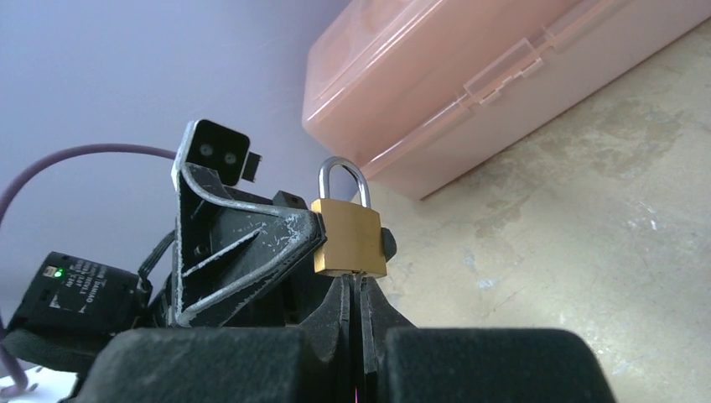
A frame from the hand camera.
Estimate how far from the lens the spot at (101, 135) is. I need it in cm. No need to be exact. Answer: 49
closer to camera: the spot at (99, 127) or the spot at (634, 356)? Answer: spot at (634, 356)
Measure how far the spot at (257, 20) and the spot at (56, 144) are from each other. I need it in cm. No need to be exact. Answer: 32
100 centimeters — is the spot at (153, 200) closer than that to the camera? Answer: Yes
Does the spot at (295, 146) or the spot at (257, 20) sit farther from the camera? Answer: spot at (295, 146)
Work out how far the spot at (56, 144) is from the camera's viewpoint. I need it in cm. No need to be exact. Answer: 48
